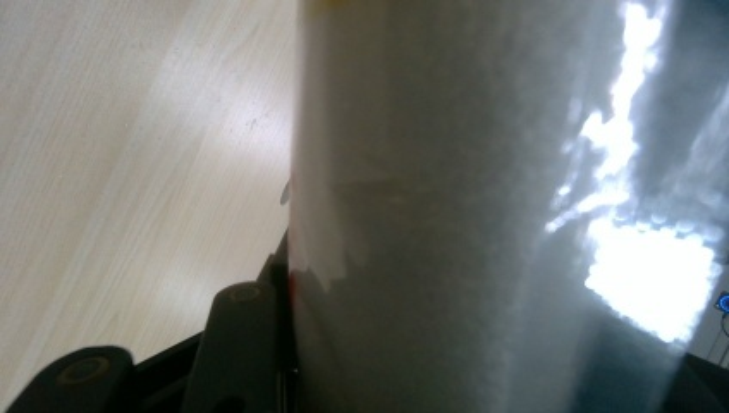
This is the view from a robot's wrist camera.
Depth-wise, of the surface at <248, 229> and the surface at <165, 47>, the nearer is the surface at <165, 47>.
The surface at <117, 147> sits 21.1cm from the camera.
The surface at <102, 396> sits 5.2cm from the camera.
